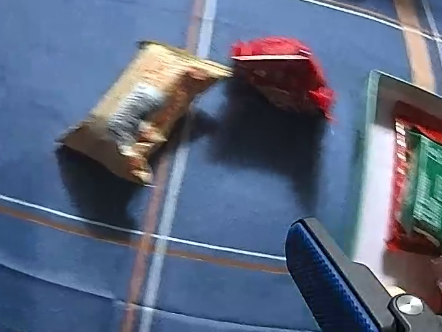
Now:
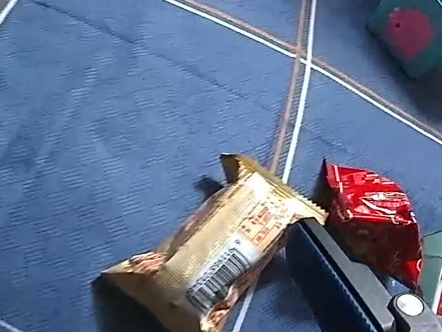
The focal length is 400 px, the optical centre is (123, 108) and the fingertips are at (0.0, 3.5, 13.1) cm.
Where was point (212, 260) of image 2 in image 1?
[123, 102]
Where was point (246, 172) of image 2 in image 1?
[148, 45]
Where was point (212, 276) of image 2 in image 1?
[124, 113]
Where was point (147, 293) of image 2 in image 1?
[87, 142]
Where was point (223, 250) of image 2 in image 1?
[131, 95]
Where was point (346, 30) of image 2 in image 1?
out of view
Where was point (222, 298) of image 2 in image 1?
[138, 129]
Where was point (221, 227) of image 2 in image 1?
[130, 82]
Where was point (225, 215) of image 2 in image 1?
[132, 74]
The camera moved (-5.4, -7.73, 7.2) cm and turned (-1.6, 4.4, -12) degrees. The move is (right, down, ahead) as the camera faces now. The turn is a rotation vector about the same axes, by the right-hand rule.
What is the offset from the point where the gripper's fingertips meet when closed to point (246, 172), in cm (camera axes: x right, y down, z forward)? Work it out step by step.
Same point in image 1: (148, 45)
Lens distortion: small
Corrected for the turn = (148, 45) rotated by (1.6, -4.4, 12) degrees = (131, 37)
Parallax in y = 37 − 172 = -135 px
Pixels from centre = 37 − 108 = -71 px
Depth = (focal length × move down − pixels from centre × move ahead) / parallax = (400 × (-7.73) − (-71) × 7.2) / (-135) = (-3092 − (-511.2)) / (-135) = -2580.8 / (-135) = 19.1 cm
Right of the camera ≈ 6.2 cm
Down from the camera ≈ 3.2 cm
From the fingertips = (right, down, depth) − fingertips = (6.2, 3.2, 19.1) − (0.0, 3.5, 13.1) = (6.2, -0.3, 6.0) cm
Between the fingers? no
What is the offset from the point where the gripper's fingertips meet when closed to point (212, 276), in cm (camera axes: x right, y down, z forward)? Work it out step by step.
Same point in image 1: (124, 113)
Lens distortion: too large to triangulate
Depth by eye ≈ 15.8 cm
Right of the camera ≈ 3.8 cm
Down from the camera ≈ 7.2 cm
From the fingertips = (right, down, depth) − fingertips = (3.8, 7.2, 15.8) − (0.0, 3.5, 13.1) = (3.8, 3.7, 2.7) cm
Between the fingers? no
